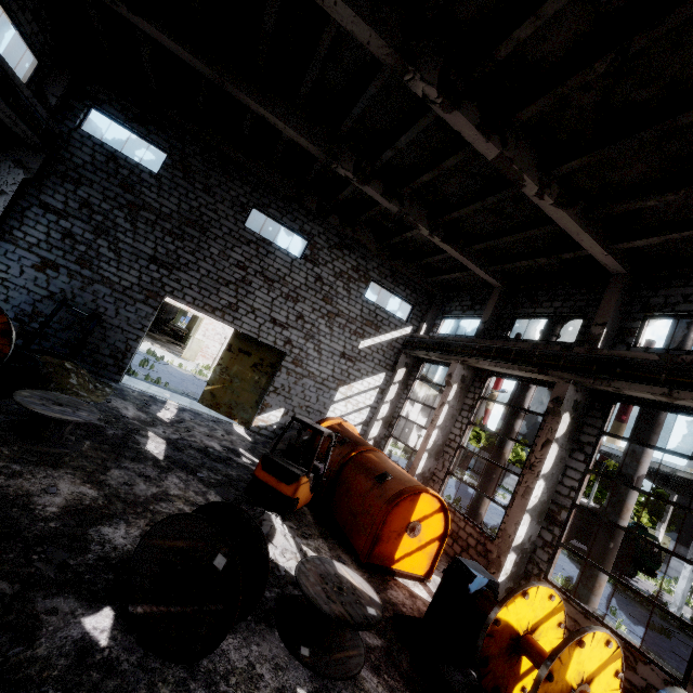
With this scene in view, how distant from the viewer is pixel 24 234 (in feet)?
40.0

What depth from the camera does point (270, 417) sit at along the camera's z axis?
15891 millimetres

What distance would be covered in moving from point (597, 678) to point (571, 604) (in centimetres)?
383

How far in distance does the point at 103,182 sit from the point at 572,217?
15.7m

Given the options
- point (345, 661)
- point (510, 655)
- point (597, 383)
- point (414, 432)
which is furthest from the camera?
point (414, 432)

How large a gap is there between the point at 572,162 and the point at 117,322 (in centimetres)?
1543

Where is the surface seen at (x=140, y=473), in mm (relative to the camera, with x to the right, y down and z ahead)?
(-4628, 2854, 7773)

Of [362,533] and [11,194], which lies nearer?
[362,533]

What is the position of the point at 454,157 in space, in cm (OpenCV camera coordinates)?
(299, -524, 960)

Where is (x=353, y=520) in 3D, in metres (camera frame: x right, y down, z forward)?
(0.19, 4.68, 9.33)

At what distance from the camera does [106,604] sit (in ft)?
14.2

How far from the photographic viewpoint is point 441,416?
13656 mm

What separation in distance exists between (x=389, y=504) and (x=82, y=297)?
13.1m

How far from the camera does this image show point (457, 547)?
11398 millimetres

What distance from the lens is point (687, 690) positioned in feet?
20.5

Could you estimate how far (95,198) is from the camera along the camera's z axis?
12.9 meters

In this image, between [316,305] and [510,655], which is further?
[316,305]

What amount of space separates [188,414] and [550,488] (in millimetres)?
12708

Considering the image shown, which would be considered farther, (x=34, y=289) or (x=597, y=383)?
(x=34, y=289)

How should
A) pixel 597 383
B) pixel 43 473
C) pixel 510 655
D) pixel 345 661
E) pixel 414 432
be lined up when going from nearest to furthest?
pixel 345 661 < pixel 510 655 < pixel 43 473 < pixel 597 383 < pixel 414 432

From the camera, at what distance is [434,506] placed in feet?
29.5

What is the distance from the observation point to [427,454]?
13.5 m

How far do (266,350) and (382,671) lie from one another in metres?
12.7
